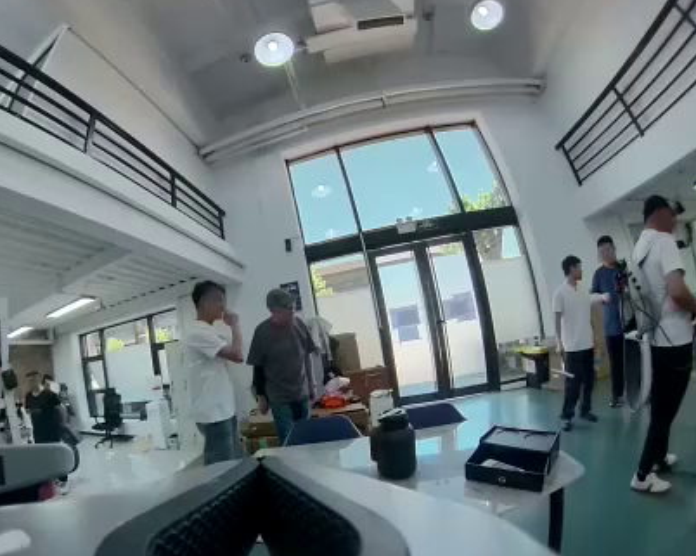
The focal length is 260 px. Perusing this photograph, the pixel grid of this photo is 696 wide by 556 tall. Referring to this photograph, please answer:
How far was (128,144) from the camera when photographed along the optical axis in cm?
216.4

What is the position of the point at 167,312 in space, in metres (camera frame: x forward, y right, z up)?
(4.207, -3.431, -0.564)

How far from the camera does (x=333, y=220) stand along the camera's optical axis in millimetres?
4430

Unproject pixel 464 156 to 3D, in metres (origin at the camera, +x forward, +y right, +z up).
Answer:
(4.578, 2.067, 2.098)

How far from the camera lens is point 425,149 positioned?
15.261 ft

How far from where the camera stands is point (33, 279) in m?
1.867

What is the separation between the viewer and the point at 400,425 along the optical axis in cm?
78.5

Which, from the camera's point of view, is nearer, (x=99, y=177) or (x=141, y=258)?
(x=99, y=177)

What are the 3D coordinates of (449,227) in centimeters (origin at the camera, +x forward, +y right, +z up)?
(425.6, 158.1, 79.4)

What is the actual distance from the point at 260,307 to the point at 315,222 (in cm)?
169.0

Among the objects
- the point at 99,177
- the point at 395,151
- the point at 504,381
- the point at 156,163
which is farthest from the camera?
the point at 395,151

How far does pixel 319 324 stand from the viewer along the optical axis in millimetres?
3476

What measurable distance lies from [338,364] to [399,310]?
1271 mm

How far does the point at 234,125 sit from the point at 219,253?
2.829m

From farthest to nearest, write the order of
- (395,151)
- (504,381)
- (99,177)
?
(395,151)
(504,381)
(99,177)

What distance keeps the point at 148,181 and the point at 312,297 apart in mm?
2690

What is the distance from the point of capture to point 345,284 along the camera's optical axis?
4.208 meters

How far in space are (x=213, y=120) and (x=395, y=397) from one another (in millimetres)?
5825

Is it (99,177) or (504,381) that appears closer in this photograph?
(99,177)

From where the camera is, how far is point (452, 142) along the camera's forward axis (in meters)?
4.650

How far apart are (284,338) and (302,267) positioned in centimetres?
206.9

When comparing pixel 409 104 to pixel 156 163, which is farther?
pixel 409 104

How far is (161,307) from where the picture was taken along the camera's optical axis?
13.168ft
